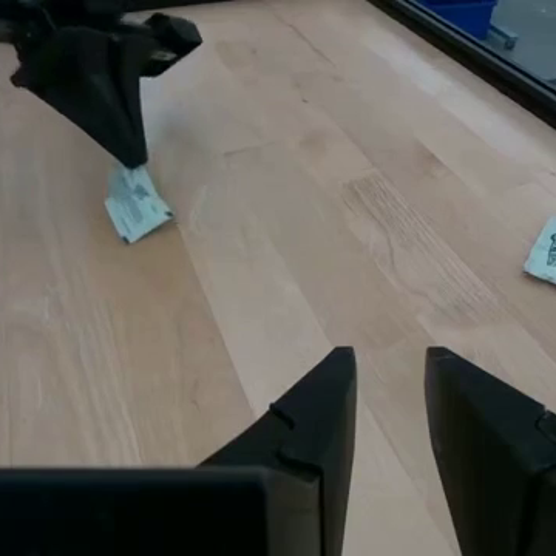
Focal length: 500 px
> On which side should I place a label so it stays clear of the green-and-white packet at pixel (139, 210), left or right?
right
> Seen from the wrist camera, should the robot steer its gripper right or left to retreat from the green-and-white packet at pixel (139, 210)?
right
